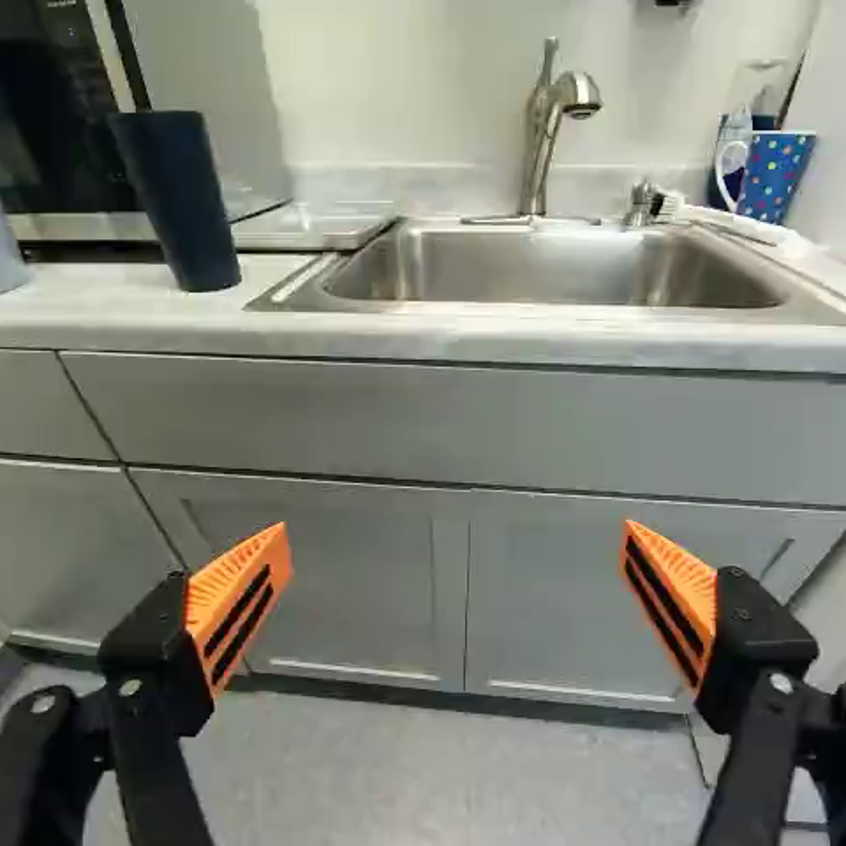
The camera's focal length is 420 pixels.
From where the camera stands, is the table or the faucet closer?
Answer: The table.
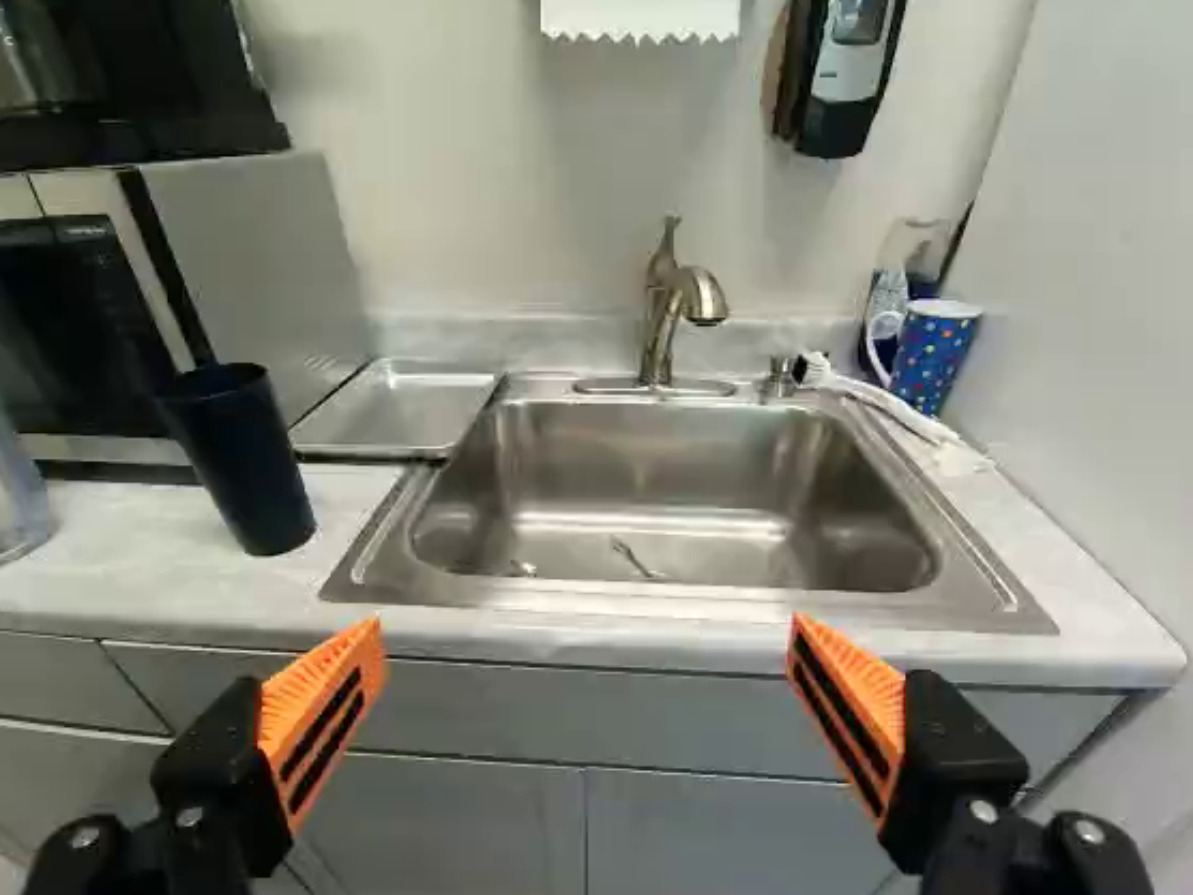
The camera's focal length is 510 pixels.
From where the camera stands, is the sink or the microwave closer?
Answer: The sink.
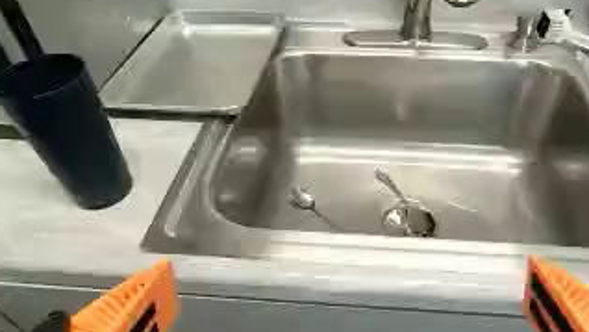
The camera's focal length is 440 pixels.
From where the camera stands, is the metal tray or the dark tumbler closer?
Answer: The dark tumbler.
